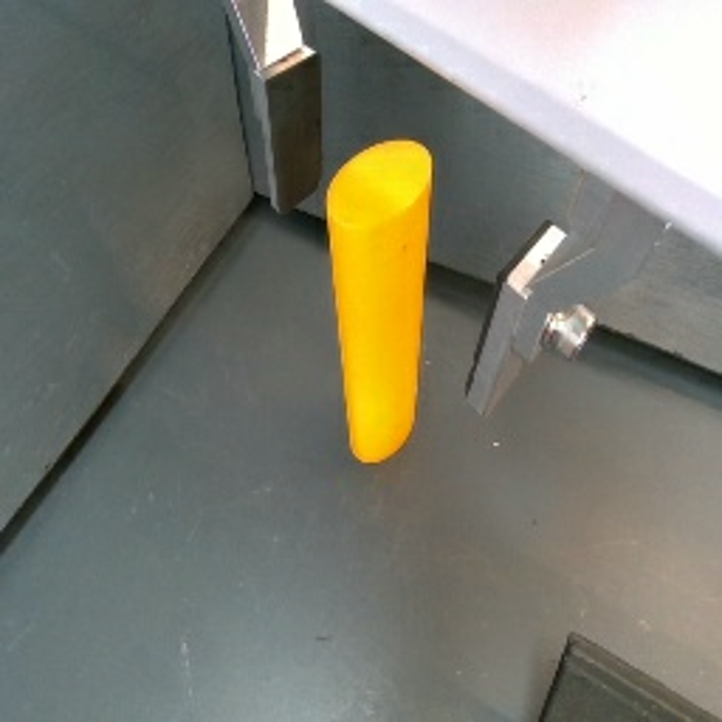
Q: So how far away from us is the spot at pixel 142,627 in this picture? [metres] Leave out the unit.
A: 0.169
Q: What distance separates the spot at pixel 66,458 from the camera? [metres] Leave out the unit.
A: 0.206
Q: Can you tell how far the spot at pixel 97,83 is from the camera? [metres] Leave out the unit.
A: 0.220
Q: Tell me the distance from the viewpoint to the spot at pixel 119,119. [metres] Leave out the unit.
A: 0.226
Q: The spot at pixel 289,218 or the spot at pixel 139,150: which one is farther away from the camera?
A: spot at pixel 289,218
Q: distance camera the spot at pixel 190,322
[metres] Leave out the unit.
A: 0.240
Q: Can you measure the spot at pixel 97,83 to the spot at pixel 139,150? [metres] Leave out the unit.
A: 0.029
